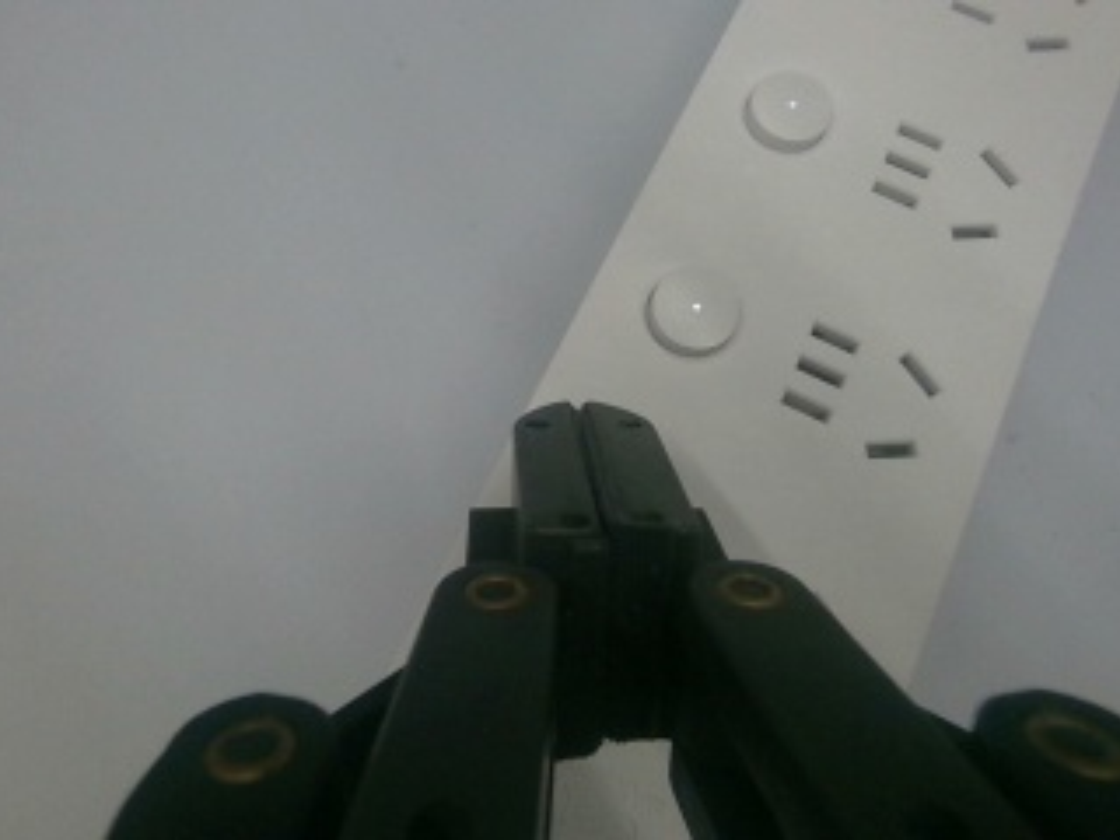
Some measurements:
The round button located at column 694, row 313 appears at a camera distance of 11.9 cm.
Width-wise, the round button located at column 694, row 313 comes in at 1.5 cm.
